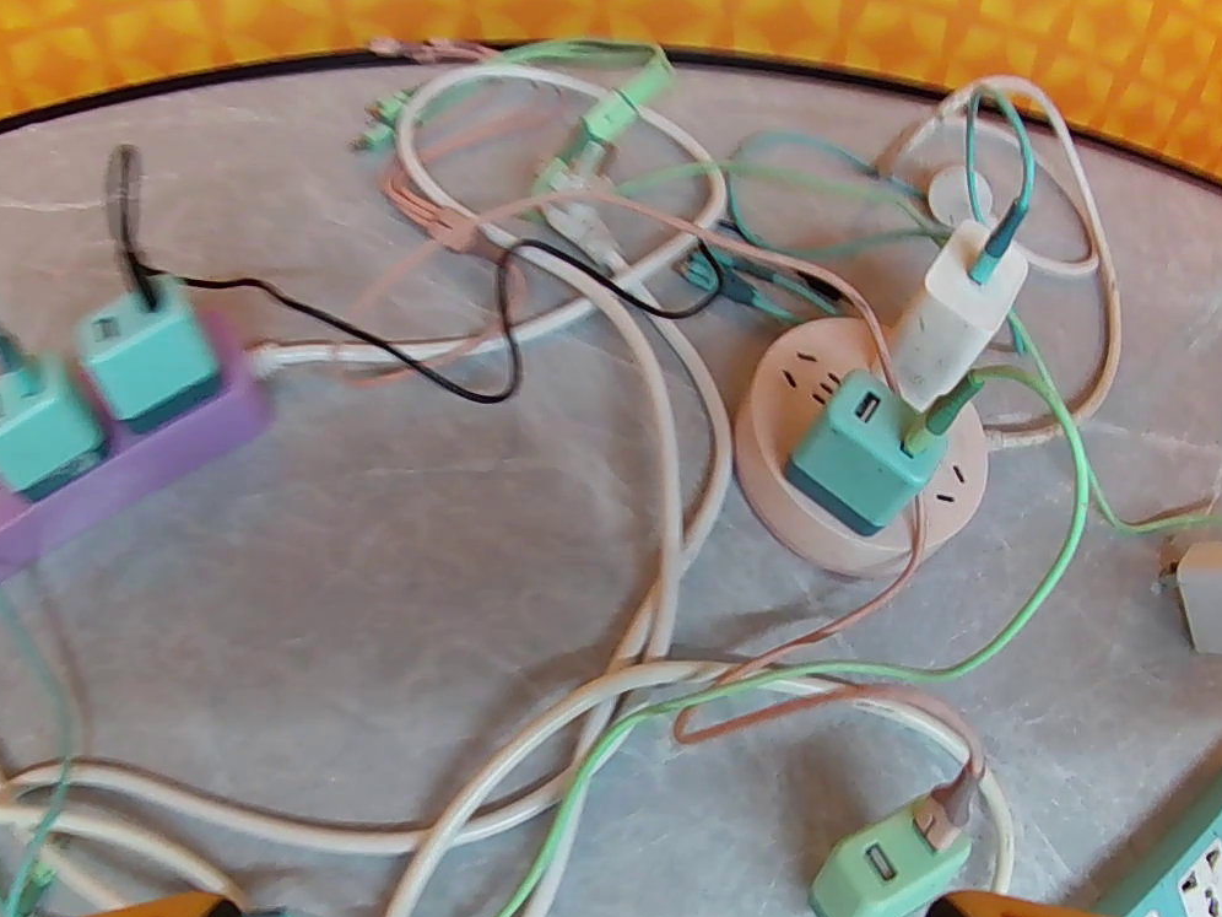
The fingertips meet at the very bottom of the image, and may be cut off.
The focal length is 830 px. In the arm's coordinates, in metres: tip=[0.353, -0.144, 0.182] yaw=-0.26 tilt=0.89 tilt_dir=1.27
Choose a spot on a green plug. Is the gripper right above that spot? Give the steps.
Green plug: pixel (872, 878)
Spot straight below the gripper: (492, 883)
Error right in the image ≈ 0.103 m
Error up in the image ≈ -0.005 m
Image right, in the arm's axes = (cos(yaw), sin(yaw)) = (cos(-0.26), sin(-0.26)) = (0.966, -0.257)
Image up, in the arm's axes = (-sin(yaw), cos(yaw)) = (0.257, 0.966)
Move = error right · image right + error up · image up = 0.103 · (0.966, -0.257) + (-0.005) · (0.257, 0.966) = (0.098, -0.031) m
New position = tip + move = (0.353, -0.144) + (0.098, -0.031) = (0.451, -0.175) m
Length of the move = √(0.098² + (-0.031)²) = 0.103 m
Lined up (within 0.02 m)? 0.103 ≥ 0.02, so no
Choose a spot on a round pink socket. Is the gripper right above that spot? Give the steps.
Round pink socket: pixel (800, 370)
Spot straight below the gripper: (492, 883)
Error right in the image ≈ 0.112 m
Error up in the image ≈ 0.178 m
Image right, in the arm's axes = (cos(yaw), sin(yaw)) = (cos(-0.26), sin(-0.26)) = (0.966, -0.257)
Image up, in the arm's axes = (-sin(yaw), cos(yaw)) = (0.257, 0.966)
Move = error right · image right + error up · image up = 0.112 · (0.966, -0.257) + 0.178 · (0.257, 0.966) = (0.154, 0.143) m
New position = tip + move = (0.353, -0.144) + (0.154, 0.143) = (0.507, -0.001) m
Length of the move = √(0.154² + 0.143²) = 0.210 m
Lined up (within 0.02 m)? 0.210 ≥ 0.02, so no
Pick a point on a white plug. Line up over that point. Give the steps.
White plug: pixel (960, 319)
Spot straight below the gripper: (492, 883)
Error right in the image ≈ 0.151 m
Error up in the image ≈ 0.166 m
Image right, in the arm's axes = (cos(yaw), sin(yaw)) = (cos(-0.26), sin(-0.26)) = (0.966, -0.257)
Image up, in the arm's axes = (-sin(yaw), cos(yaw)) = (0.257, 0.966)
Move = error right · image right + error up · image up = 0.151 · (0.966, -0.257) + 0.166 · (0.257, 0.966) = (0.189, 0.122) m
New position = tip + move = (0.353, -0.144) + (0.189, 0.122) = (0.542, -0.022) m
Length of the move = √(0.189² + 0.122²) = 0.225 m
Lined up to begin with (within 0.02 m)? 0.225 ≥ 0.02, so no
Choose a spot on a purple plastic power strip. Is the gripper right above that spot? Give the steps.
Purple plastic power strip: pixel (142, 467)
Spot straight below the gripper: (492, 883)
Error right in the image ≈ -0.134 m
Error up in the image ≈ 0.139 m
Image right, in the arm's axes = (cos(yaw), sin(yaw)) = (cos(-0.26), sin(-0.26)) = (0.966, -0.257)
Image up, in the arm's axes = (-sin(yaw), cos(yaw)) = (0.257, 0.966)
Move = error right · image right + error up · image up = -0.134 · (0.966, -0.257) + 0.139 · (0.257, 0.966) = (-0.094, 0.169) m
New position = tip + move = (0.353, -0.144) + (-0.094, 0.169) = (0.259, 0.025) m
Length of the move = √((-0.094)² + 0.169²) = 0.193 m
Lined up (within 0.02 m)? 0.193 ≥ 0.02, so no
